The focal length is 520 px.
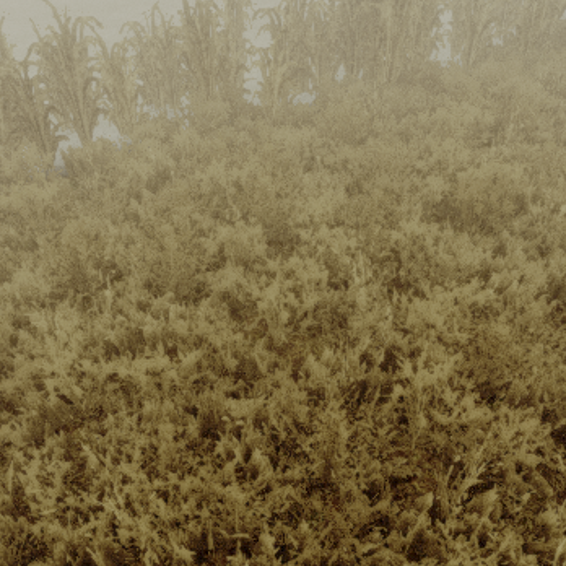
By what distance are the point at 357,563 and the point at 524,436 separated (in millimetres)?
1262

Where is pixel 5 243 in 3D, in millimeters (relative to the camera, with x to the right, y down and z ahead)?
(-3046, -431, 5373)

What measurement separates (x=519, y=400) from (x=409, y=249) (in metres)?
1.69

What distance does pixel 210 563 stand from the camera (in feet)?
9.95

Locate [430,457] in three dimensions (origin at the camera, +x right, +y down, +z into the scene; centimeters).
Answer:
(98, 120, 366)

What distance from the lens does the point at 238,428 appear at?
11.7 feet

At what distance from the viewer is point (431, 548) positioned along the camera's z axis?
306 cm

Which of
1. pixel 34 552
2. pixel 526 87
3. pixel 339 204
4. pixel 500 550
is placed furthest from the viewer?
pixel 526 87

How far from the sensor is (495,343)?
3.74 meters

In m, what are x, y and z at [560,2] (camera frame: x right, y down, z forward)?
(4.75, -4.89, 9.91)

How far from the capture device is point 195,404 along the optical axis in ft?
12.2

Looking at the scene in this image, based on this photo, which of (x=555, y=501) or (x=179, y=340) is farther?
(x=179, y=340)

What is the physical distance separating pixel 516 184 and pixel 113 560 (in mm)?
5014

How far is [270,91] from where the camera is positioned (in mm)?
7768

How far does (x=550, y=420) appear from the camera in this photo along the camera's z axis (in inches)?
149

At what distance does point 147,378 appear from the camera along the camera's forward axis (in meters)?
3.53

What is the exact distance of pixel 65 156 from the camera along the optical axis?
687 centimetres

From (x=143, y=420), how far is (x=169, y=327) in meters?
0.94

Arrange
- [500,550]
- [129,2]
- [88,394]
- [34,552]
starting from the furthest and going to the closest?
[129,2] → [88,394] → [34,552] → [500,550]

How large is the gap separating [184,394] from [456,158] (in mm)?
4143

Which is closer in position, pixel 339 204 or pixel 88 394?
pixel 88 394

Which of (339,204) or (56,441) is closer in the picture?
(56,441)

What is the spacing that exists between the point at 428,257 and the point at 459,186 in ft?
2.90
